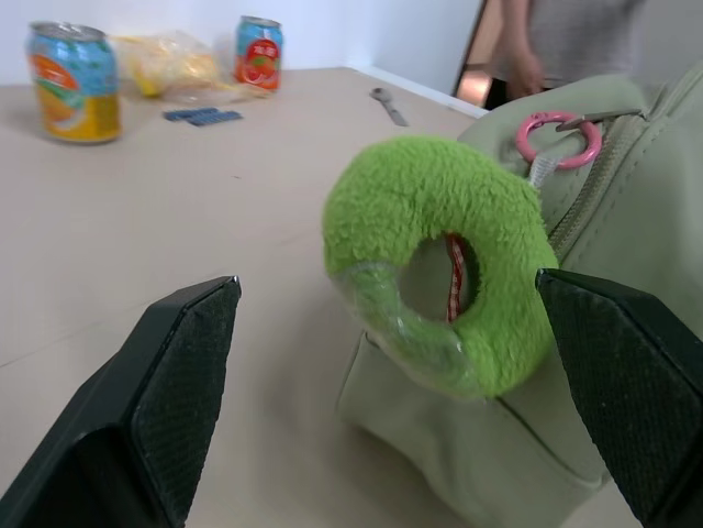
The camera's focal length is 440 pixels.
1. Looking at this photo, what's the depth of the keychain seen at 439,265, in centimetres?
approx. 12.7 cm
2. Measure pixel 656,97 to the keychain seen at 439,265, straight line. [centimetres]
approx. 8.4 cm
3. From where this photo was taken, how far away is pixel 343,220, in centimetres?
approx. 11.7 cm
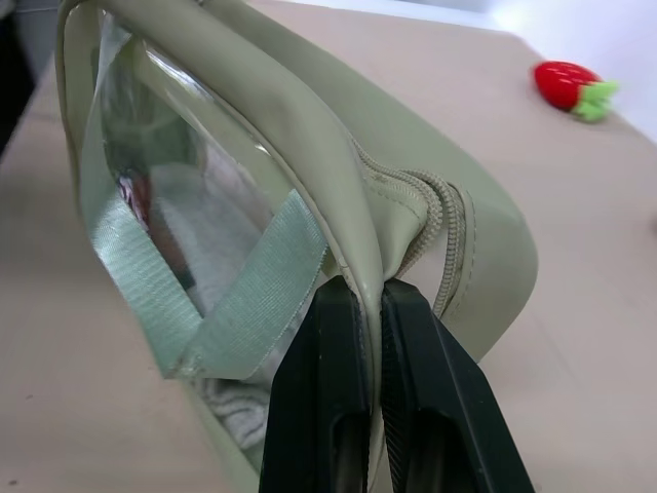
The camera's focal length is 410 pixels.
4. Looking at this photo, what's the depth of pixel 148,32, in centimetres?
approx. 12.7 cm
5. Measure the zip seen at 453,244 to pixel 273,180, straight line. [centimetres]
approx. 5.0 cm
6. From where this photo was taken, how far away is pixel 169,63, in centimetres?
approx. 13.0 cm
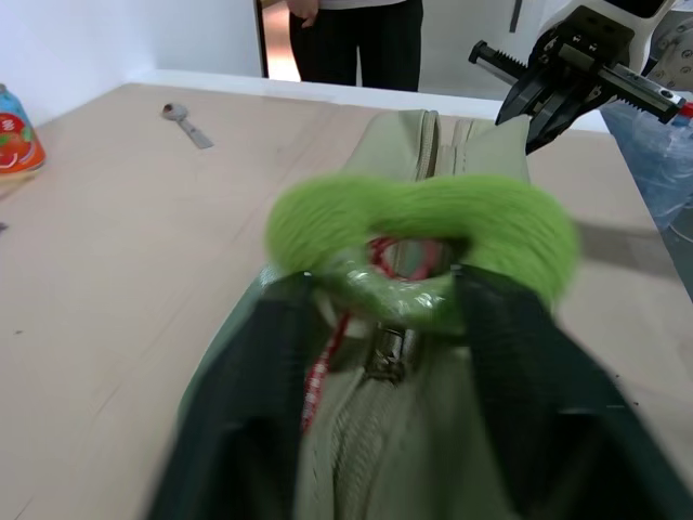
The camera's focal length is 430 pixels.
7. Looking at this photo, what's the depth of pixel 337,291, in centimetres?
approx. 10.6 cm
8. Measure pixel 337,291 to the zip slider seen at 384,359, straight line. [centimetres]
approx. 2.5 cm
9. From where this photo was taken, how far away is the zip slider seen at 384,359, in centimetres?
approx. 11.7 cm
